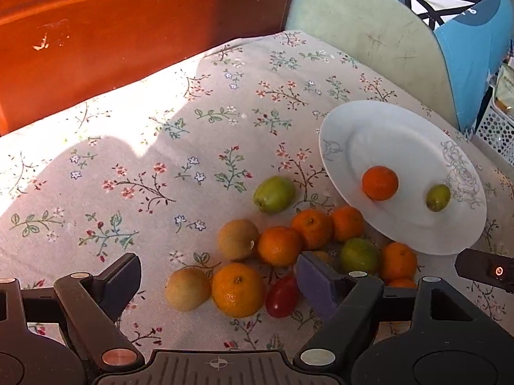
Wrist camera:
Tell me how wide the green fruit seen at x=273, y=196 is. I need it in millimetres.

About 34 millimetres.

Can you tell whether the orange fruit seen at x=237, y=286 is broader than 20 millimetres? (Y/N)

Y

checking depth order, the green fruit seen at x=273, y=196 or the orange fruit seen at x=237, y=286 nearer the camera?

It's the orange fruit.

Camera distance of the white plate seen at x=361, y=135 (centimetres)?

The camera is 33.6 centimetres from the white plate seen at x=361, y=135.

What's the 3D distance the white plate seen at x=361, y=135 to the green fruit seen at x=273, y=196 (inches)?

It's about 5.9 inches.

